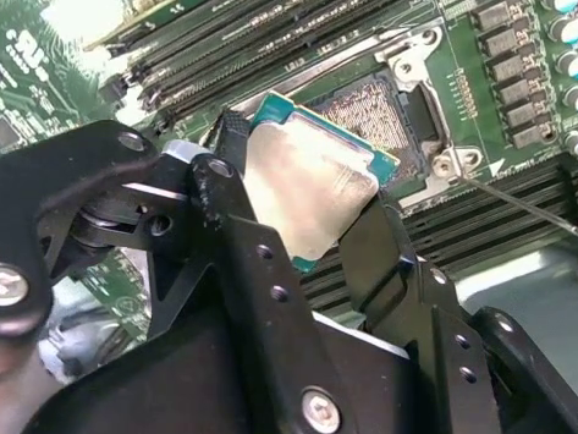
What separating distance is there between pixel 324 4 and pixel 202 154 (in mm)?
87

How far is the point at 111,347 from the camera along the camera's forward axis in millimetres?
274

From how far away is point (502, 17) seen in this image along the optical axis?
0.169 m

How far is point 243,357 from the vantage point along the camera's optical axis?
0.069m

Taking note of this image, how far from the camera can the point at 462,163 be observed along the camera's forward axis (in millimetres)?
206

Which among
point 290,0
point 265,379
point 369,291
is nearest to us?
point 265,379

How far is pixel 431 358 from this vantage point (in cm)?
8.8

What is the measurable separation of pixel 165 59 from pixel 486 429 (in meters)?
0.155

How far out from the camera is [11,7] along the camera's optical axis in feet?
0.551

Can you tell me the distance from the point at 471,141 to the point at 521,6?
0.174 feet

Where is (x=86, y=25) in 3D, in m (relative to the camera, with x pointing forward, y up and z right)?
(0.172, 0.070, -0.074)

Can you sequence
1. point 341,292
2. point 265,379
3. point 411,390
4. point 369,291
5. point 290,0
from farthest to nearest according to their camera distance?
1. point 341,292
2. point 290,0
3. point 369,291
4. point 411,390
5. point 265,379

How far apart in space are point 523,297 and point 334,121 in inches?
4.73

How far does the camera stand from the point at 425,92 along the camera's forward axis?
187 mm

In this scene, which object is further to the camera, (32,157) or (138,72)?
(138,72)

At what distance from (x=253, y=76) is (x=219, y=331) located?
12.9 centimetres

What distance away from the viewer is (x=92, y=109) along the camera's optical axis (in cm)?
19.0

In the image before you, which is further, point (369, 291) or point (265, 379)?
point (369, 291)

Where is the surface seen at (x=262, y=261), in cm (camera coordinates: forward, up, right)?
(8.3, -0.8, -0.5)

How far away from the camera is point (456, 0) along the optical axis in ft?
0.563

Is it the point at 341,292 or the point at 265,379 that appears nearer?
the point at 265,379

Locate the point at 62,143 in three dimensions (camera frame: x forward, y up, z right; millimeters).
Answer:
(89, 14, -43)
